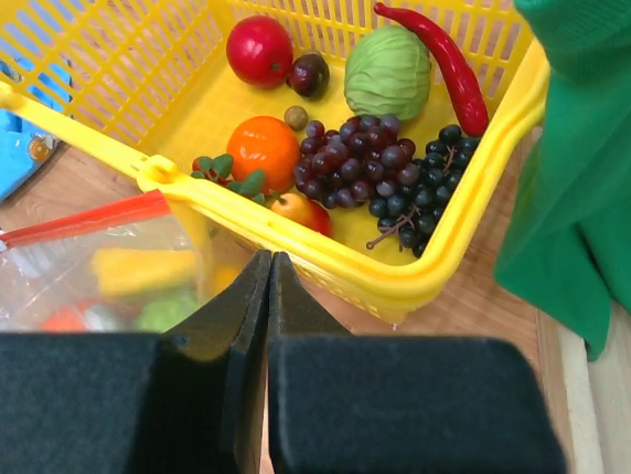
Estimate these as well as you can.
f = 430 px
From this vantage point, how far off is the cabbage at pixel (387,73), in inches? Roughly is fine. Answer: 15 inches
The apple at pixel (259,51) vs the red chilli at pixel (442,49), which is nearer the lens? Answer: The red chilli
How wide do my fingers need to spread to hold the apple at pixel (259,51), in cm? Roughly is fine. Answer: 8 centimeters
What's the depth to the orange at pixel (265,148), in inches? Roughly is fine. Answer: 17 inches
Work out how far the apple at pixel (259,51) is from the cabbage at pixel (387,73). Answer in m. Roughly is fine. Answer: 0.17 meters
